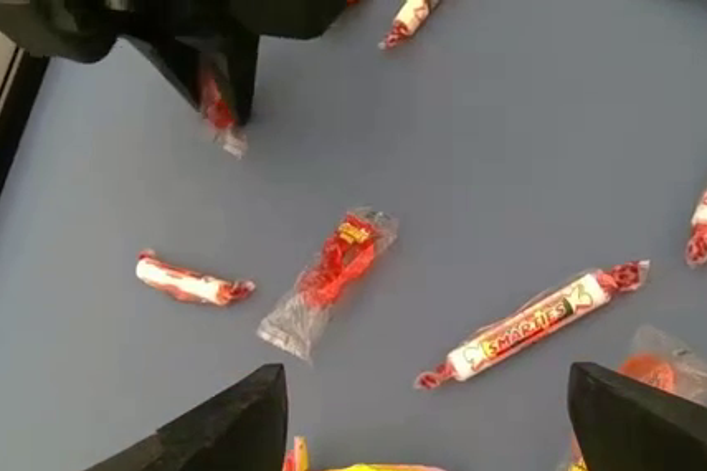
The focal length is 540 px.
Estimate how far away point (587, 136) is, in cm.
22.1
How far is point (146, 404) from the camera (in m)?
0.272
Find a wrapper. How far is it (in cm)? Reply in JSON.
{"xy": [559, 306], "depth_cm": 19.6}
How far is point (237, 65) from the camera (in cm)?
26.5
